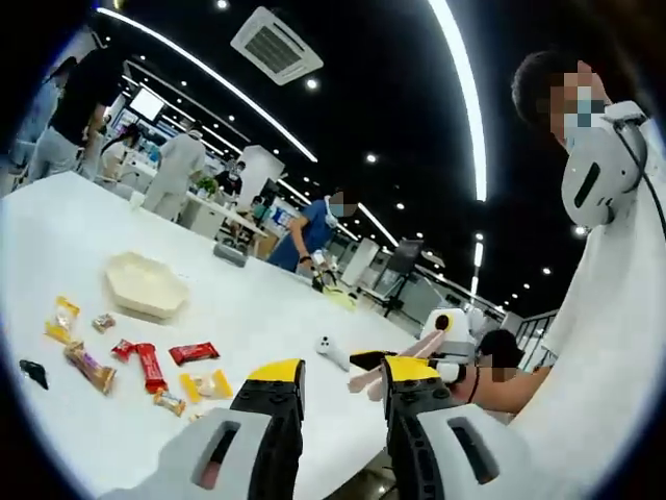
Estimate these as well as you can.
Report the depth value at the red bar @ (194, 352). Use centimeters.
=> roughly 28.2 cm
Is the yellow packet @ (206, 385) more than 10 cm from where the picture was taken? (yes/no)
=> yes
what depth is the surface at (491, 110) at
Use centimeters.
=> roughly 141.7 cm
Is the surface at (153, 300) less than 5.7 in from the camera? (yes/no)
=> no
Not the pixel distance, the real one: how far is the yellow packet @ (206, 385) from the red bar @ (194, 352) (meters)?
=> roughly 0.078 m
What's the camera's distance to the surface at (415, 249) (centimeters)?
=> roughly 202.3 cm
